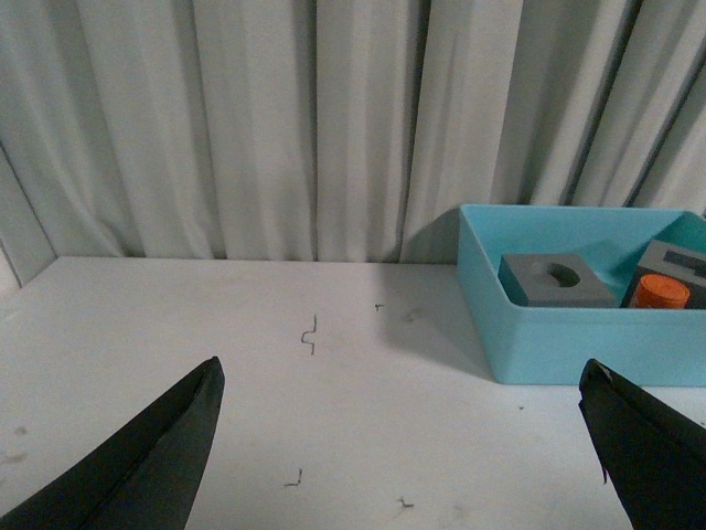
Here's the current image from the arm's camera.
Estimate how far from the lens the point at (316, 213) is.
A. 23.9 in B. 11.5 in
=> A
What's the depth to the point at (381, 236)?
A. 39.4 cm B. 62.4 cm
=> B
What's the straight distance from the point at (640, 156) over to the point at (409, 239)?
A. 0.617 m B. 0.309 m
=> B
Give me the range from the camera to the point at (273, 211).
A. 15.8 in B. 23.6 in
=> B
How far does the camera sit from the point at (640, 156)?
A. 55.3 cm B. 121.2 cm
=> A
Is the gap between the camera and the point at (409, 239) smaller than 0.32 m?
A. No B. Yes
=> A
